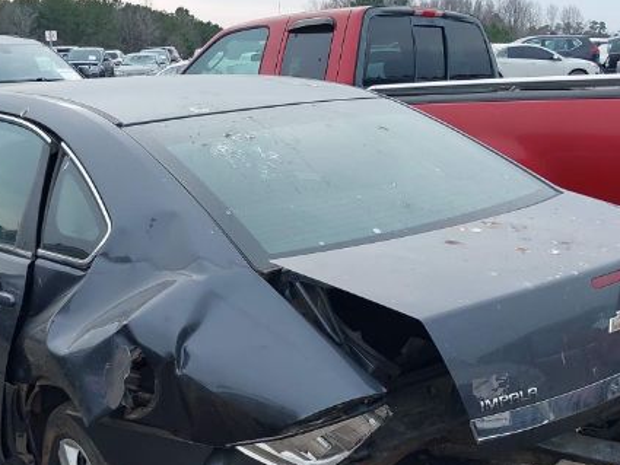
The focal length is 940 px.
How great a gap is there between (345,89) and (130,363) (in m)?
2.01

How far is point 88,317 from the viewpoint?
2822 millimetres

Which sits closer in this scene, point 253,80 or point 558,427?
point 558,427

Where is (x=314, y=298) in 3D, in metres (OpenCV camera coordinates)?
(0.01, 0.19, 2.70)

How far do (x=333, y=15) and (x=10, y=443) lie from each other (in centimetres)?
465

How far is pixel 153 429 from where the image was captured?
263 cm

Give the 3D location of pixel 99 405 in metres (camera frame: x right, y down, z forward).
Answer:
(-0.60, 0.50, 2.66)

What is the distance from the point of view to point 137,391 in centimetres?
260

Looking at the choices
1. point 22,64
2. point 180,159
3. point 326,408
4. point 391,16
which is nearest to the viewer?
point 326,408

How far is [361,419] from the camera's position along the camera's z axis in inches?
99.3

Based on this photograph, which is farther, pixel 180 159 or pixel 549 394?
pixel 180 159

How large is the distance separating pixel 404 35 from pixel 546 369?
5.03 m

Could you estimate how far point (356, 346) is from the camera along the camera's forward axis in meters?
2.73

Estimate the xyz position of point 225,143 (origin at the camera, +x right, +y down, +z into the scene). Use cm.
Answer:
(-30, -31, 333)

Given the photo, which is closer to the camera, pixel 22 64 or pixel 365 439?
pixel 365 439

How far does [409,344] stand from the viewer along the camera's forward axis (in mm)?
2903

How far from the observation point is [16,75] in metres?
11.1

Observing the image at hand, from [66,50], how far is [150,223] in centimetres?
3621

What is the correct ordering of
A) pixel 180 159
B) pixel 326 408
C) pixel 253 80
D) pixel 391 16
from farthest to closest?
pixel 391 16 > pixel 253 80 > pixel 180 159 > pixel 326 408

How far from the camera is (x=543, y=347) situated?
260 centimetres

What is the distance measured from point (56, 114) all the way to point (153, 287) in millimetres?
1006

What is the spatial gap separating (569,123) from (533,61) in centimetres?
1993

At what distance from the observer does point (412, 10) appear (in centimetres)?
734
